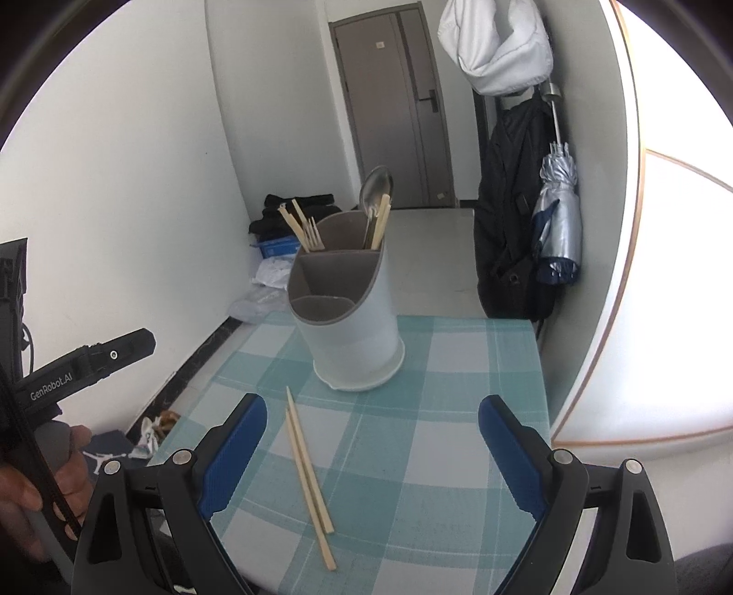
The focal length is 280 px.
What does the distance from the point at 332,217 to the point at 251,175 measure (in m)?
1.35

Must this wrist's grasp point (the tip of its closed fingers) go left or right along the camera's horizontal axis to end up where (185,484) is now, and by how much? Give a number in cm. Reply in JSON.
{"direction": "left", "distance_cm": 5.1}

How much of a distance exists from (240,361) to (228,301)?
99.4 cm

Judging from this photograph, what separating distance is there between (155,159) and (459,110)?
7.143ft

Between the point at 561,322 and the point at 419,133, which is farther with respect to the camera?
the point at 419,133

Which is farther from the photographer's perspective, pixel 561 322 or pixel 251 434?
pixel 561 322

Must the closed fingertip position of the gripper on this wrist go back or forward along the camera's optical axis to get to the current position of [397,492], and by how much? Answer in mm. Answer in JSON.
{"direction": "forward", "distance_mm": 85}

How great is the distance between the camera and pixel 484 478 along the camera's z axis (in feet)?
0.68

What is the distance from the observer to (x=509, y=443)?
0.250ft

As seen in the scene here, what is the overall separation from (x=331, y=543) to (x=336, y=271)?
0.27 meters

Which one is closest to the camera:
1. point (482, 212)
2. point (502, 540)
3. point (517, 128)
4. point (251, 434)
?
point (251, 434)

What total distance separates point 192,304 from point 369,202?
3.632ft

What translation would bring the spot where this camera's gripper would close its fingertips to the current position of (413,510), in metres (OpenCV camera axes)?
(0.032, 0.127, 0.069)

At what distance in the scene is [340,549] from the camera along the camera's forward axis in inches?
6.87

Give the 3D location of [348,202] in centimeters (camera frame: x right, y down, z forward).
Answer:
(-23.9, -106.8, 245.4)

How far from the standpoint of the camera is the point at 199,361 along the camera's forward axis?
3.516 ft

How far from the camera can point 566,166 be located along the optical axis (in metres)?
0.31

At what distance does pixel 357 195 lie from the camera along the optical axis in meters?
2.56

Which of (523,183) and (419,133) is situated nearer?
(523,183)

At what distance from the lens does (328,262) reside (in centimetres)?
30.5

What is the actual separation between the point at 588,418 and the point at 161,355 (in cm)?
136.0

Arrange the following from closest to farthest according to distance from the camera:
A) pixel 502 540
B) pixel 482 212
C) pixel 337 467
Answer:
pixel 502 540
pixel 337 467
pixel 482 212

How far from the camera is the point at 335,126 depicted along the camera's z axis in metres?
2.06

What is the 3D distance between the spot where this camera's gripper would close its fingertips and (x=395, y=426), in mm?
166

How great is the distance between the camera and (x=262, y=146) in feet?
4.37

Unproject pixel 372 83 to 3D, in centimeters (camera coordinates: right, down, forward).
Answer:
(-1.4, -204.8, 183.7)

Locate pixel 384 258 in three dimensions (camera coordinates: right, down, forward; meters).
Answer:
(0.010, -0.058, 0.272)
